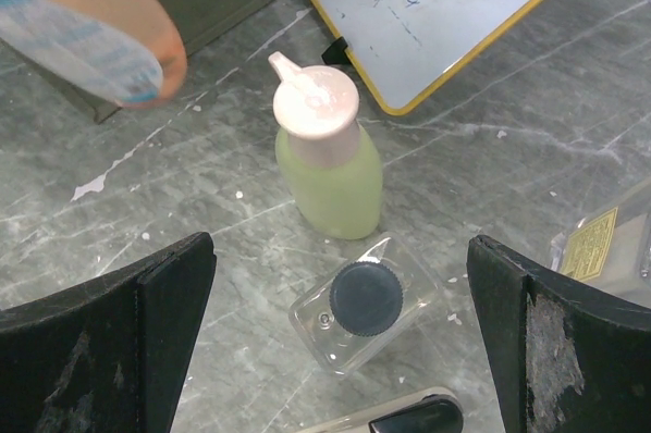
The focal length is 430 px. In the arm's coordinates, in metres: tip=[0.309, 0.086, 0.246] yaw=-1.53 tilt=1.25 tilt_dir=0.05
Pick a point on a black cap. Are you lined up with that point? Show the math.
Black cap: at (366, 297)
Going straight down, the gripper lands at: (354, 271)
Gap right in the image ≈ 0.005 m
Gap up in the image ≈ -0.013 m
Image right, in the arm's axes = (cos(yaw), sin(yaw)) = (cos(-1.53), sin(-1.53)) = (0.041, -0.999)
Image up, in the arm's axes = (-sin(yaw), cos(yaw)) = (0.999, 0.041)
Move = gap right × image right + gap up × image up = 0.005 × (0.041, -0.999) + (-0.013) × (0.999, 0.041) = (-0.013, -0.006) m
Target = tip + move = (0.309, 0.086) + (-0.013, -0.006) = (0.296, 0.080) m
Distance to move = √((-0.013)² + (-0.006)²) = 0.014 m
Lined up (within 0.02 m)? 0.014 < 0.02, so yes
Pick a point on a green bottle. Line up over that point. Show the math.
Green bottle: at (330, 165)
Going straight down, the gripper lands at: (354, 271)
Gap right in the image ≈ -0.016 m
Gap up in the image ≈ 0.072 m
Image right, in the arm's axes = (cos(yaw), sin(yaw)) = (cos(-1.53), sin(-1.53)) = (0.041, -0.999)
Image up, in the arm's axes = (-sin(yaw), cos(yaw)) = (0.999, 0.041)
Move = gap right × image right + gap up × image up = -0.016 × (0.041, -0.999) + 0.072 × (0.999, 0.041) = (0.071, 0.019) m
Target = tip + move = (0.309, 0.086) + (0.071, 0.019) = (0.380, 0.105) m
Distance to move = √(0.071² + 0.019²) = 0.073 m
Lined up already (within 0.02 m)? 0.073 ≥ 0.02, so no
